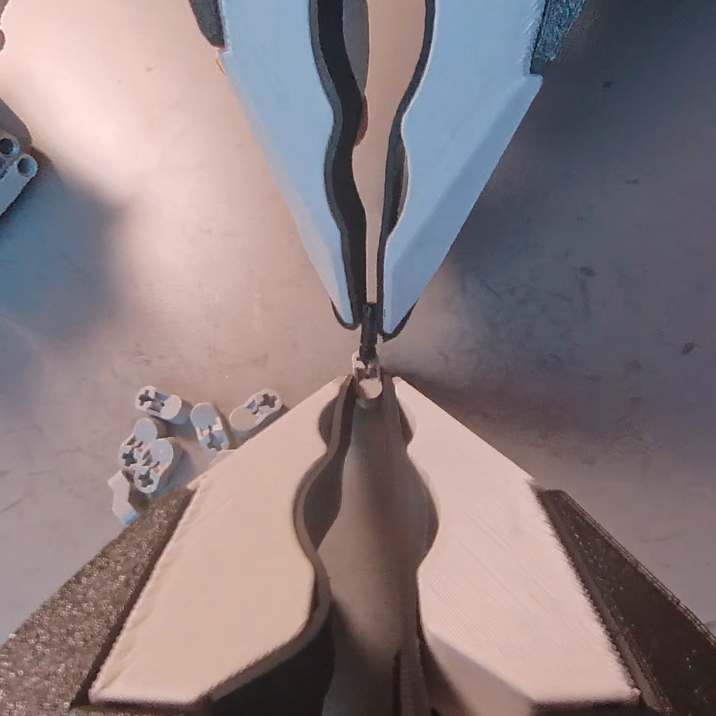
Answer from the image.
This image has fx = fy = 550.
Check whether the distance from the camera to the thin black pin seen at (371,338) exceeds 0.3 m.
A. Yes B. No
B

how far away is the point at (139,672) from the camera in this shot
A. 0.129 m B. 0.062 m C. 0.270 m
B

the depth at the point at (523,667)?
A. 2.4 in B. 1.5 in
A

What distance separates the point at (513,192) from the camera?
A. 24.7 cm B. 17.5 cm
B

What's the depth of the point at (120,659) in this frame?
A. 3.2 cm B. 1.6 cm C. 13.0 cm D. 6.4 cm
D

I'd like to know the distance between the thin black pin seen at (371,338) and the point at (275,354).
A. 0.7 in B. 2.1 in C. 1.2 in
C

